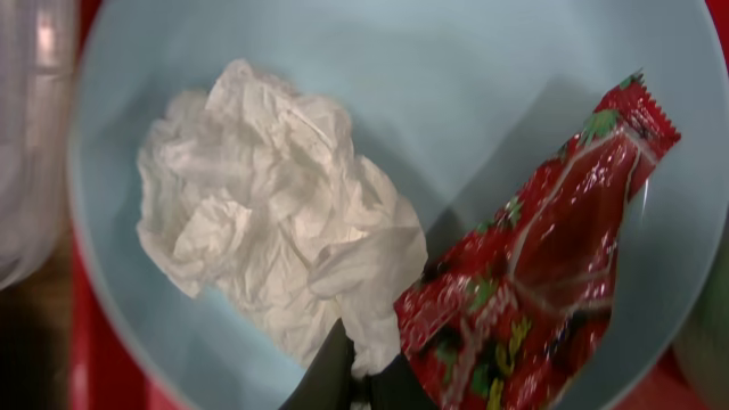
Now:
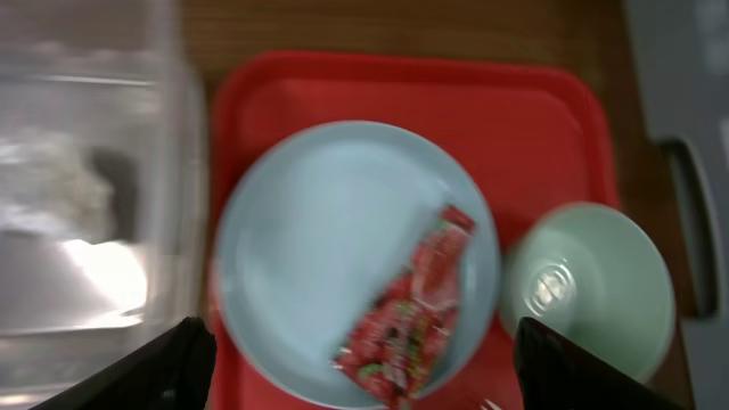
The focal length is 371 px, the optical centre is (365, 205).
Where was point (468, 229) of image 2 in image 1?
[657, 147]
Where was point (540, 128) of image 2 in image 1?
out of view
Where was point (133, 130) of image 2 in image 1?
out of view
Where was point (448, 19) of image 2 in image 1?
out of view
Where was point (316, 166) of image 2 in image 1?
out of view
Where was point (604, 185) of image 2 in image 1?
out of view
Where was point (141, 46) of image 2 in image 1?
out of view
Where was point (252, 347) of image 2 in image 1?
[152, 332]
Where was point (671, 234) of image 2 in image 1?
out of view
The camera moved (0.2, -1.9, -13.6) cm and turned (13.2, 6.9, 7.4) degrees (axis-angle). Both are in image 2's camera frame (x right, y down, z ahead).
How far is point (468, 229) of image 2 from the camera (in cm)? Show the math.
In image 1: (657, 147)
Lens distortion: small
Without the rotation = (657, 147) rotated by (-13.2, -6.9, -7.4) degrees = (583, 203)
Parallax in x = 583 − 468 = 115 px
Pixels from centre = 583 − 365 = 218 px
Depth = (focal length × move right − pixels from centre × move ahead) / parallax = (371 × 0.2 − 218 × (-13.6)) / 115 = (74.2 − (-2964.8)) / 115 = 3039 / 115 = 26.4 cm
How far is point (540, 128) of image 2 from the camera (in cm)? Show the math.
In image 1: out of view, so can't triangulate
Depth ≈ 30.5 cm
